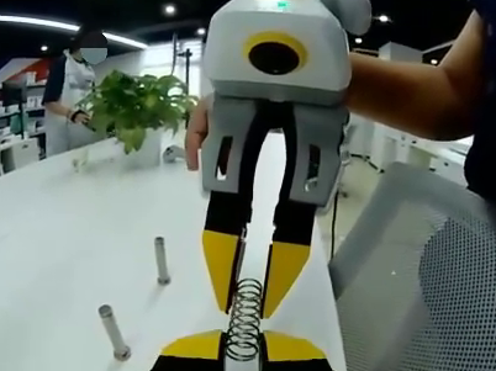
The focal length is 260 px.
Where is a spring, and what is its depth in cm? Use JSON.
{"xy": [248, 296], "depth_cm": 14.5}
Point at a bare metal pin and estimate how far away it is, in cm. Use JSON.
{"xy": [122, 351], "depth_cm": 18.3}
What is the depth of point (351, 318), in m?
0.264
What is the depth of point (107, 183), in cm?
63.6
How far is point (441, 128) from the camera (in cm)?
24.0
